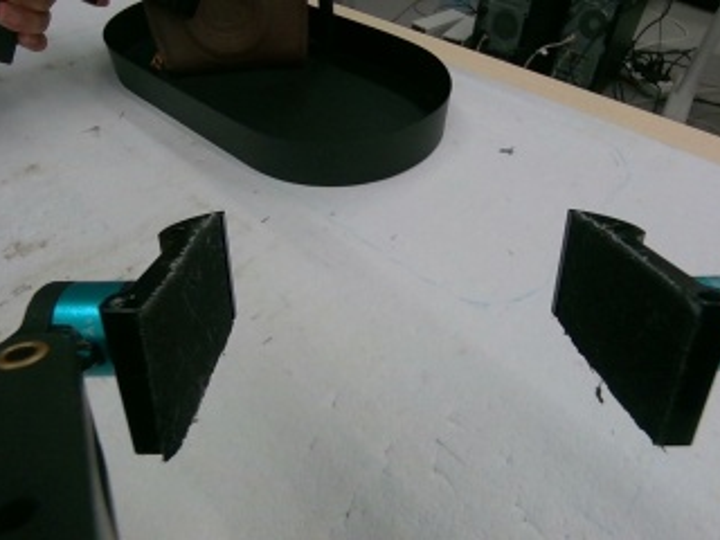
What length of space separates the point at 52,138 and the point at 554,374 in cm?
33.9

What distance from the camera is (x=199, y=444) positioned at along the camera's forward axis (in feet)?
0.601

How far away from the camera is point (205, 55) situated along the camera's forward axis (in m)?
0.367

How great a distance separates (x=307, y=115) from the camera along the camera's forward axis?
34.3 centimetres

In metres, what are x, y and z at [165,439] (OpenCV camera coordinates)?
(-0.031, 0.027, 0.077)

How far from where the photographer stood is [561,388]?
0.200m

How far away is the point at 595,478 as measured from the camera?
0.176 metres

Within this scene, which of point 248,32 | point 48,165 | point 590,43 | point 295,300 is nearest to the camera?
point 295,300

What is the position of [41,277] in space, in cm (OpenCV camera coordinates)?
(-15.7, 0.4, 23.9)

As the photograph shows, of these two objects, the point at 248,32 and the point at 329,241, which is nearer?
the point at 329,241

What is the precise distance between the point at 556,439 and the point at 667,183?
193mm

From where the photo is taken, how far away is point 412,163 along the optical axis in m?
0.299

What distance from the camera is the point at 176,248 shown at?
0.293 ft

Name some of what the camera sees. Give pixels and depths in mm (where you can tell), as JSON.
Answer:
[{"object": "case", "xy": [226, 28], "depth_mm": 355}, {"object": "tray", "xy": [374, 124]}]

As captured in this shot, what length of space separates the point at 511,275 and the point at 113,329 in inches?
8.03

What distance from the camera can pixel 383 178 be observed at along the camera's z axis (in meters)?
0.293

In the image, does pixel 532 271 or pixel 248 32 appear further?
pixel 248 32

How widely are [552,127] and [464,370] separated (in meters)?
0.209
